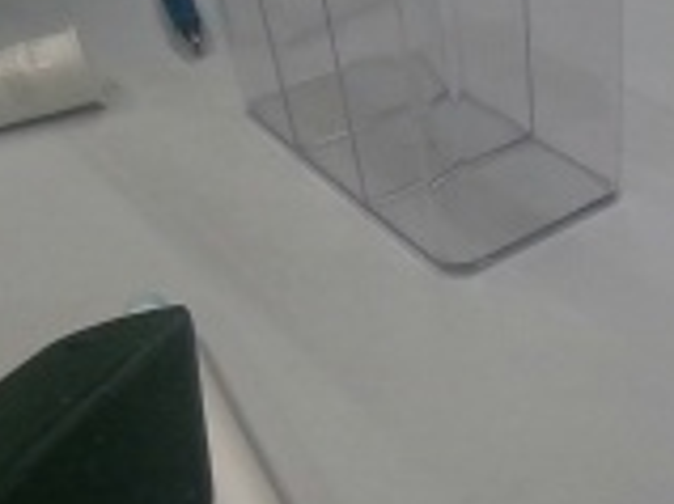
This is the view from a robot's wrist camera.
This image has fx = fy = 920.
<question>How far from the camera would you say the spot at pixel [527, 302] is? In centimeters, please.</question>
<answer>21.8 cm</answer>
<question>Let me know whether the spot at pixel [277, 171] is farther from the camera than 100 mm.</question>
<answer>yep</answer>
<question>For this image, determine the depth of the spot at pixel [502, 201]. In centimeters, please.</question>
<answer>22.6 cm</answer>
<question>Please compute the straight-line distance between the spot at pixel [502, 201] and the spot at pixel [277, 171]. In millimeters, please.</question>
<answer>85 mm</answer>
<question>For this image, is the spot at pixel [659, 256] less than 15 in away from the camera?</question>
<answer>yep</answer>
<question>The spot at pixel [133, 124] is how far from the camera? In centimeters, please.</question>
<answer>32.6 cm</answer>
